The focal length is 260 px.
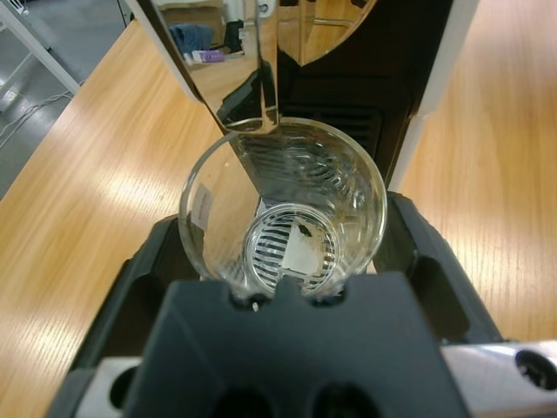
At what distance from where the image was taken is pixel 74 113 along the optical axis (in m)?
0.330

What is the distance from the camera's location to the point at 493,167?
0.195 m

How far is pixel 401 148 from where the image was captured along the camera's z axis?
0.394 feet

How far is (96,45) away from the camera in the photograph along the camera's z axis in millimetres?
2008

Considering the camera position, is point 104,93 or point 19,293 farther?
point 104,93

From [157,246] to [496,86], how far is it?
29.6cm

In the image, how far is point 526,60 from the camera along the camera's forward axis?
0.746 ft

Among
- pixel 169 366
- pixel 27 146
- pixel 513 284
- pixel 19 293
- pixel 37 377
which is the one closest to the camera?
pixel 169 366

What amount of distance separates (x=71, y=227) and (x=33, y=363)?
0.122 m

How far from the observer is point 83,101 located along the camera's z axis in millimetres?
336

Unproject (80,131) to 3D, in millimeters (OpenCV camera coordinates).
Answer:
(-248, -114, 311)

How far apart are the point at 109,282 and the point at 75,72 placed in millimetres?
2521

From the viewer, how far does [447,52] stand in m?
0.071

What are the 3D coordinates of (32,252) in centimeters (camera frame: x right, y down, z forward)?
(-24.9, 2.7, 25.1)

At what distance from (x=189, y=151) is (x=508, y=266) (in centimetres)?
28.1

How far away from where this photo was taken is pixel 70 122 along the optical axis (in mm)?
324

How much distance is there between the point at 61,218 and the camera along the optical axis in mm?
262

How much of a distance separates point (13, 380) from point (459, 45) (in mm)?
351

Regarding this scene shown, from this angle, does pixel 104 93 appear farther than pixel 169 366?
Yes

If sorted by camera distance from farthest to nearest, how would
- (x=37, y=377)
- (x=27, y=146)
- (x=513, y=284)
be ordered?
(x=27, y=146) > (x=37, y=377) > (x=513, y=284)

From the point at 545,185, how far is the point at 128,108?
413 millimetres

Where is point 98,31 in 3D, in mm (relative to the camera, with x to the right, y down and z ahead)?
(-1548, -1618, 2101)

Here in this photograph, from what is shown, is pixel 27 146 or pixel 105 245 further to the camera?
pixel 27 146
